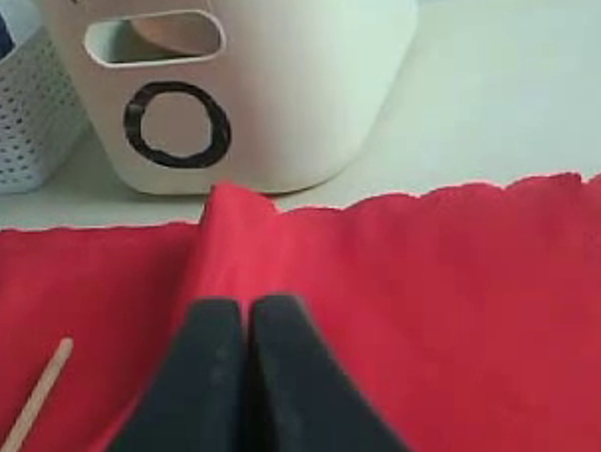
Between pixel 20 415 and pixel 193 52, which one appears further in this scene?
pixel 193 52

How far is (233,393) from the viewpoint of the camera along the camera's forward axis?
9.5 centimetres

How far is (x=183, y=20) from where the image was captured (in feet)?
1.65

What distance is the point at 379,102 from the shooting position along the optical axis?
57.2 cm

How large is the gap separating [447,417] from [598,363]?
0.06 meters

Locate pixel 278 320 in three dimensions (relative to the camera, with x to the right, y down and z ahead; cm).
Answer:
(-0.2, 1.0, 11.0)

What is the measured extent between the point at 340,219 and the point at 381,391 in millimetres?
113

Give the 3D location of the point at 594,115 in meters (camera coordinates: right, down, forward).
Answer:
(0.155, -0.059, 0.530)

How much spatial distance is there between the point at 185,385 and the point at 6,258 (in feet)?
1.44

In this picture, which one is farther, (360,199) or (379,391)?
(360,199)

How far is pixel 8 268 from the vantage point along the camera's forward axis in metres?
0.50

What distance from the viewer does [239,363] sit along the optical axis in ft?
0.33

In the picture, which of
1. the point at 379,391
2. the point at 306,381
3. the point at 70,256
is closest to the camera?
the point at 306,381

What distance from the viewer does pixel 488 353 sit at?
1.256 ft

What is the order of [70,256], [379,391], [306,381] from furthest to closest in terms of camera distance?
1. [70,256]
2. [379,391]
3. [306,381]

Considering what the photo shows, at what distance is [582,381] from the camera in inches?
14.24

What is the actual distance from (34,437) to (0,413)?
0.081 ft

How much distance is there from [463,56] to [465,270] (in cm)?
23.4

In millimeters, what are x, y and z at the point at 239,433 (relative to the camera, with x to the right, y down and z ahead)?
(-6, 20, 97)

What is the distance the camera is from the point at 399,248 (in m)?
0.44

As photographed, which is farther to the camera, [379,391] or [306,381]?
[379,391]

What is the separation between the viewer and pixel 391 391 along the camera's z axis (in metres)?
0.38

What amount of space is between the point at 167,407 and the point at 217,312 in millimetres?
23
